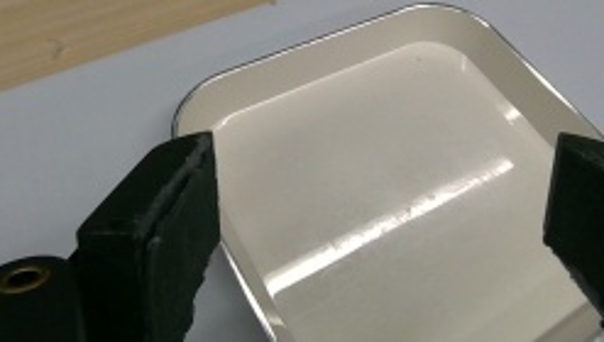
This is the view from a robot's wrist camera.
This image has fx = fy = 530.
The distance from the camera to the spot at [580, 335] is 188 millimetres.
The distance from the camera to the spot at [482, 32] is 242 millimetres.
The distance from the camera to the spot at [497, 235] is 208 millimetres.
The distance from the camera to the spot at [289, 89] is 238 millimetres.
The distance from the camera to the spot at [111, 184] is 213 millimetres.
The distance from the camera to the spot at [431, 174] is 221 millimetres.
